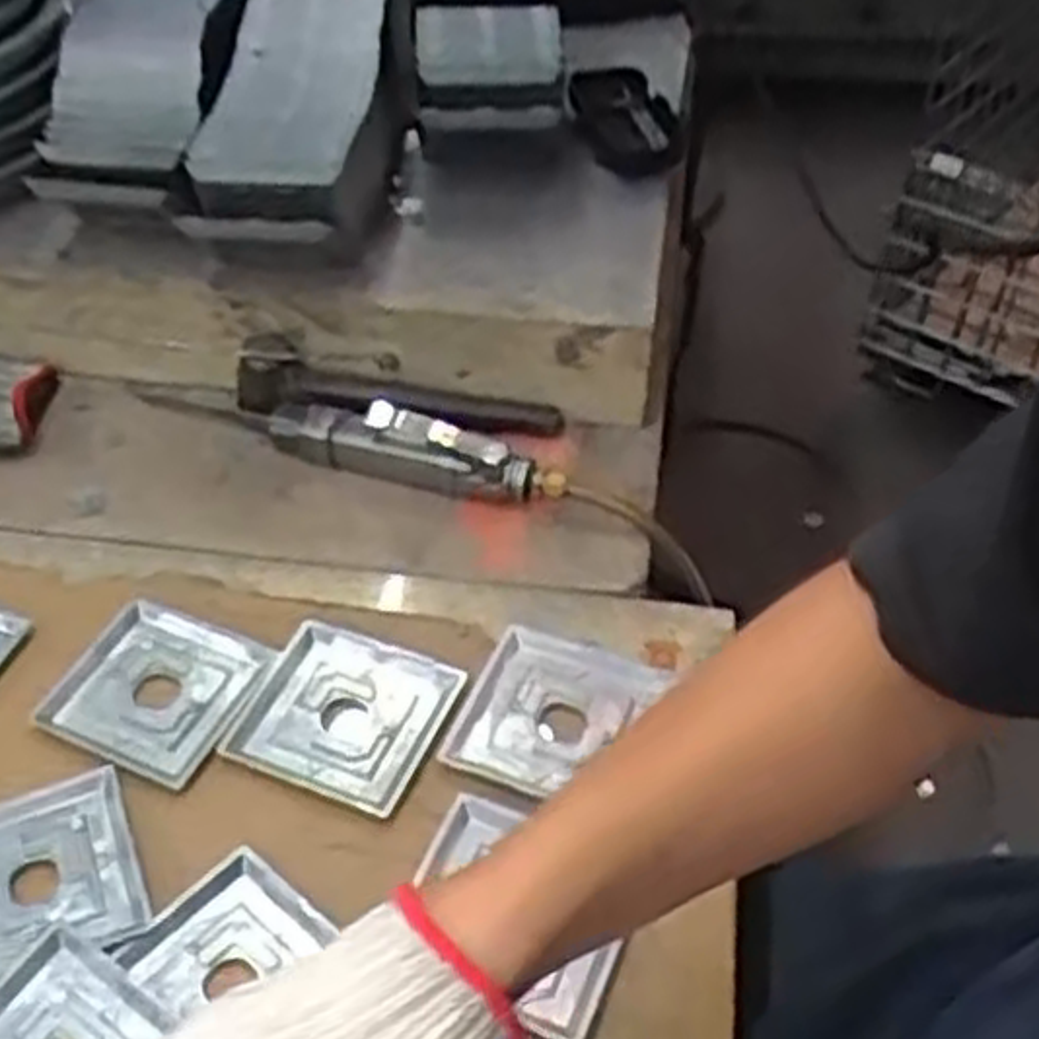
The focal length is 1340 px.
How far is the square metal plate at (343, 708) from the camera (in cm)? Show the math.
Endpoints: (259, 684), (427, 754)
True span ≈ 8.7 cm
Apparent span = √((427 − 259)² + (754 − 684)²) = 182 px
Distance from the camera = focal length × true span / apparent span = 1340 × 8.7 / 182 = 64.1 cm
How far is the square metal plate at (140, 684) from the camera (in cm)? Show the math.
Endpoints: (202, 620), (107, 762)
True span ≈ 8.4 cm
Apparent span = √((202 − 107)² + (762 − 620)²) = 171 px
Distance from the camera = focal length × true span / apparent span = 1340 × 8.4 / 171 = 65.8 cm
